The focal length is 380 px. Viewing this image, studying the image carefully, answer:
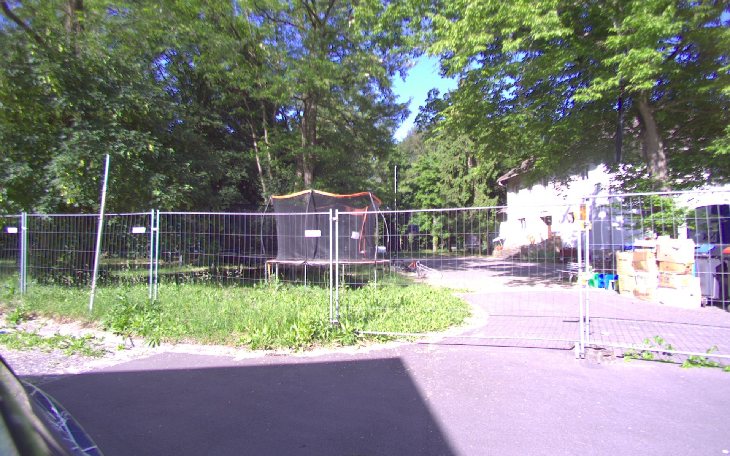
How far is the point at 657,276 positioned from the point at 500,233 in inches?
1281

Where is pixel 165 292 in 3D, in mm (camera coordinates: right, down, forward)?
(-4330, 1419, 8498)

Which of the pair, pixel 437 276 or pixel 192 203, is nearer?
pixel 192 203

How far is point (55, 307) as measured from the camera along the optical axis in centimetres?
688

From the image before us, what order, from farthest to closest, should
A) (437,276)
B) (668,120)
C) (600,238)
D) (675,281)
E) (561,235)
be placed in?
(561,235), (600,238), (437,276), (668,120), (675,281)

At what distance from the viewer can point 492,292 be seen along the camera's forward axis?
37.0ft

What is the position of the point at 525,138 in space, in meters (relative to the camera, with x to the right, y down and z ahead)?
(5.56, -2.87, 12.71)

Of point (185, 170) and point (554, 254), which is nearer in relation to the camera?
point (185, 170)

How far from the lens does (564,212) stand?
29059 mm

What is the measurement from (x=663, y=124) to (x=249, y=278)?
14.9 m

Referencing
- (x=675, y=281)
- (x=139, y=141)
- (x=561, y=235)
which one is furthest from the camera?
(x=561, y=235)

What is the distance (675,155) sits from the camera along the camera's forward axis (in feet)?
36.3

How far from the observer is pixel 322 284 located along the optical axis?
1025cm

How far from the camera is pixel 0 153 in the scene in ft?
27.4

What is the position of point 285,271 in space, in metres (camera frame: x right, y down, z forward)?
(-3.18, 1.87, 16.44)

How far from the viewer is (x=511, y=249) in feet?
109

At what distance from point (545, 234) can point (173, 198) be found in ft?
102

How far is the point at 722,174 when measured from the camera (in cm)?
1144

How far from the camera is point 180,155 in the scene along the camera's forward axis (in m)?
10.2

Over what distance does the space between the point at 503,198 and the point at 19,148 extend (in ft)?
150

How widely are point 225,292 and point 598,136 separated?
42.7 ft

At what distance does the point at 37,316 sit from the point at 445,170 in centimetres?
3723

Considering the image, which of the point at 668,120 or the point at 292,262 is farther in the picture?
the point at 668,120
